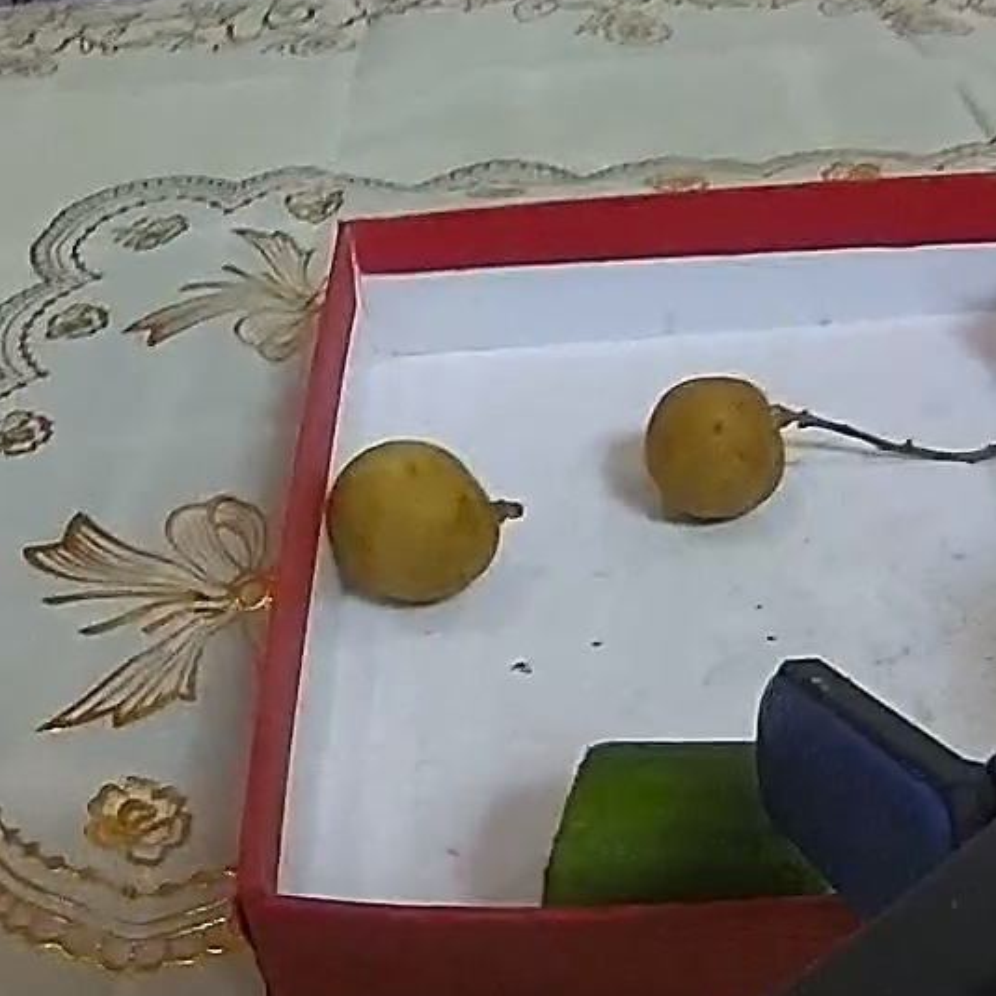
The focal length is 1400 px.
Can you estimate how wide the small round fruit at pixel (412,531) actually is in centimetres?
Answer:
around 3.1 cm
